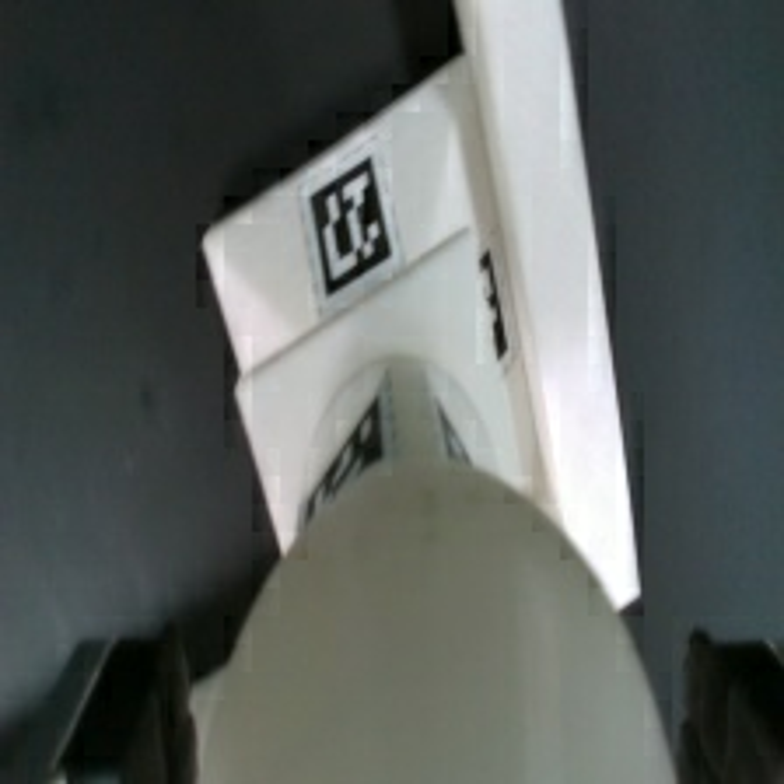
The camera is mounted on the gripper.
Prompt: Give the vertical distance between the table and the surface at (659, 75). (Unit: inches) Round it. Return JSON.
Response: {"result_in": 0}

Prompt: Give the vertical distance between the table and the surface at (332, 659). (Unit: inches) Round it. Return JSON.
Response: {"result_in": 5}

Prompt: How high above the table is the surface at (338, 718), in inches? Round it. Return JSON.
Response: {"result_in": 5}

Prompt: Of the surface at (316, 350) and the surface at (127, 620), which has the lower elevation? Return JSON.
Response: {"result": "surface at (127, 620)"}

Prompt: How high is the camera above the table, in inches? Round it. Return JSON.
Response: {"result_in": 7}

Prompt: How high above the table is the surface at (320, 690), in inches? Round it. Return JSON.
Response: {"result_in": 5}

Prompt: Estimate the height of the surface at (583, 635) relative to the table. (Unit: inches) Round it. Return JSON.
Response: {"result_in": 5}

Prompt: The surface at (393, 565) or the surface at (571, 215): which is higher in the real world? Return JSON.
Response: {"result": "surface at (393, 565)"}

